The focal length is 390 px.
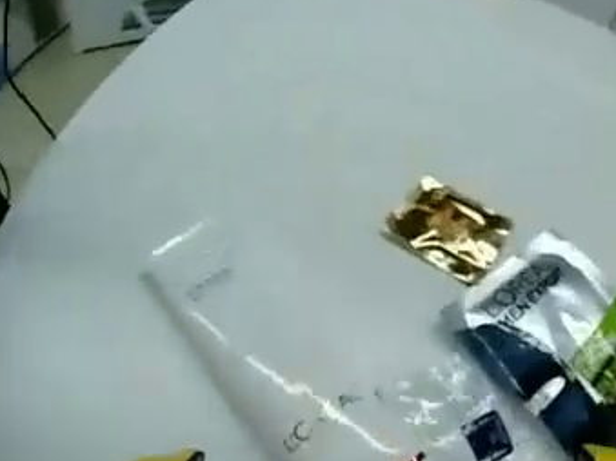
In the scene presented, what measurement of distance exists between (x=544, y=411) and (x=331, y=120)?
234mm

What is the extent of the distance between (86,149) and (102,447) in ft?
0.735

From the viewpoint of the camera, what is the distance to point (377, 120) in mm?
280

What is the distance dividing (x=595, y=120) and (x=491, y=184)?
0.733 feet

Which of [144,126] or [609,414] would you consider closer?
[609,414]

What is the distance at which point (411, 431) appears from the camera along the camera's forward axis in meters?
0.140

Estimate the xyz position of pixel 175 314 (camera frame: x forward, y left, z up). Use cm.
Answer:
(17.9, 6.6, -3.9)

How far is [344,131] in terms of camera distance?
27.1 centimetres

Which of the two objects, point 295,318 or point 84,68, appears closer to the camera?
point 295,318

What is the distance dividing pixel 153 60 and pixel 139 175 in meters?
0.195

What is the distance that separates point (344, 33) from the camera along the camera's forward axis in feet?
1.306

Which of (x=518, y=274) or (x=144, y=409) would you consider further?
(x=518, y=274)

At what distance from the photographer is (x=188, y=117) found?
28.6cm

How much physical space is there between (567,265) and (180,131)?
0.282 meters

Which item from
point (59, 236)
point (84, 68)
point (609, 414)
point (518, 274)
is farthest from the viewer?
point (84, 68)

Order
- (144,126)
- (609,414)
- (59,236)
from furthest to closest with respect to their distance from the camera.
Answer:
(144,126)
(59,236)
(609,414)

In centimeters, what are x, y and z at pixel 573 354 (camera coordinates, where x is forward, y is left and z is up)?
(15.6, -13.5, -6.1)

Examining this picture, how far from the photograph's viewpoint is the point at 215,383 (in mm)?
157

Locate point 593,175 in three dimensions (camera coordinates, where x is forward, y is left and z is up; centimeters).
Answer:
(25.8, -23.5, 5.7)

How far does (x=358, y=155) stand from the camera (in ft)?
0.832

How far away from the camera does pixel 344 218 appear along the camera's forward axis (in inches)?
8.54

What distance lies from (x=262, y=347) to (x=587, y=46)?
770 millimetres

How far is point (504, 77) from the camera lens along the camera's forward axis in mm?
357
